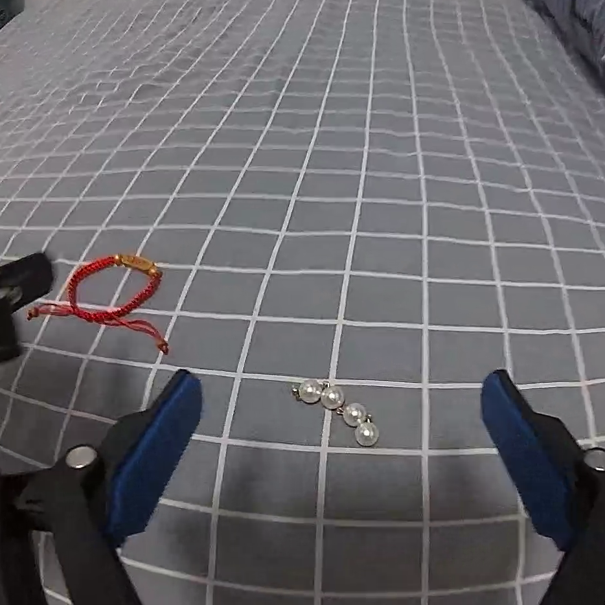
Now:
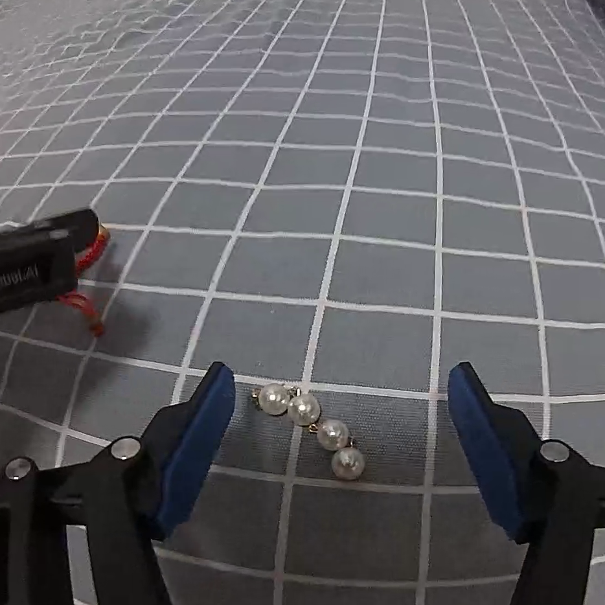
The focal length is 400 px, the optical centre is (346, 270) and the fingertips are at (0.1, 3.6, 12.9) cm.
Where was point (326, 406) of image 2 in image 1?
[349, 395]
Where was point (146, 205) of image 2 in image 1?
[192, 248]
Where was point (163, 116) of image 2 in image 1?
[192, 169]
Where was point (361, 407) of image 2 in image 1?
[374, 395]
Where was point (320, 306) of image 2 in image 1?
[339, 324]
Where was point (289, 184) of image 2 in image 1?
[307, 231]
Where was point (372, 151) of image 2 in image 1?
[371, 202]
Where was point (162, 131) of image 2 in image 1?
[193, 183]
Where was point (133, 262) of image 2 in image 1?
[186, 294]
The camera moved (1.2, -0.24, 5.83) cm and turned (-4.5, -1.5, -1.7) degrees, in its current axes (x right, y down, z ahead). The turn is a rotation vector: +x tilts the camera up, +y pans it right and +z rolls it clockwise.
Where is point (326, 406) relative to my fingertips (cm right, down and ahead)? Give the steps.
Same point in image 1: (349, 395)
Lens distortion: small
With the camera's turn undone = (349, 395) rotated by (4.5, 1.5, 1.7) degrees = (356, 362)
Shift in y = 362 - 406 = -44 px
Pixels from centre = 362 - 270 = 92 px
Depth = (focal length · move down - pixels from centre · move ahead) / shift = (400 · (-0.24) - 92 · 5.83) / (-44) = (-96 - 536.36) / (-44) = -632.36 / (-44) = 14.4 cm
Right of the camera ≈ -0.7 cm
Down from the camera ≈ 5.1 cm
Offset = (right, down, depth) - fingertips = (-0.7, 5.1, 14.4) - (0.1, 3.6, 12.9) = (-0.8, 1.5, 1.5) cm
Between the fingers? maybe
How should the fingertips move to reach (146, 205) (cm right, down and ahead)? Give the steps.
Same point in image 1: (192, 248)
Lens distortion: too large to triangulate
Depth ≈ 19.9 cm
Right of the camera ≈ -11.0 cm
Down from the camera ≈ -3.6 cm
Offset = (right, down, depth) - fingertips = (-11.0, -3.6, 19.9) - (0.1, 3.6, 12.9) = (-11.1, -7.2, 7.0) cm
Between the fingers? no
